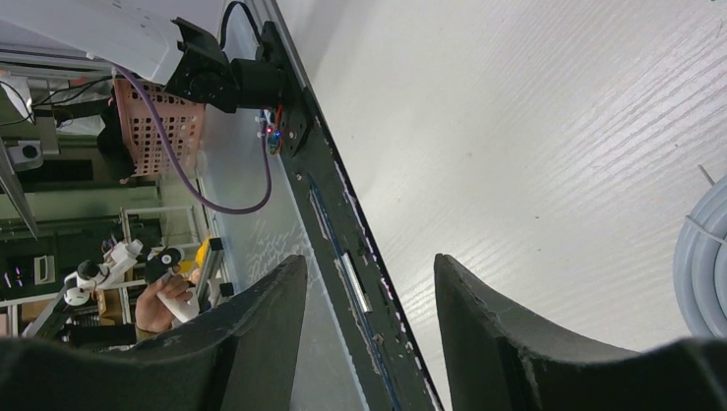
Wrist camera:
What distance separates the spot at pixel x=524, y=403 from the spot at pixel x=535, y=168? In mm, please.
The distance is about 228 millimeters.
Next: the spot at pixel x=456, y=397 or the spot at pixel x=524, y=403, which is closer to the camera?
That's the spot at pixel x=524, y=403.
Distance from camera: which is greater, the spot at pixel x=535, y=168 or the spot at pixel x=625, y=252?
The spot at pixel x=535, y=168, I'd say.
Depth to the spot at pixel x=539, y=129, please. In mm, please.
About 261 millimeters from the camera.
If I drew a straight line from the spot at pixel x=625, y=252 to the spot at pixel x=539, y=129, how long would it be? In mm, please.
Somewhere around 87 millimeters.
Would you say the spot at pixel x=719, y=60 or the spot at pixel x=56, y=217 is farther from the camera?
The spot at pixel x=56, y=217 is the farther one.
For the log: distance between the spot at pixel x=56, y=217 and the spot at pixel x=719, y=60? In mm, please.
Approximately 5647 millimeters.
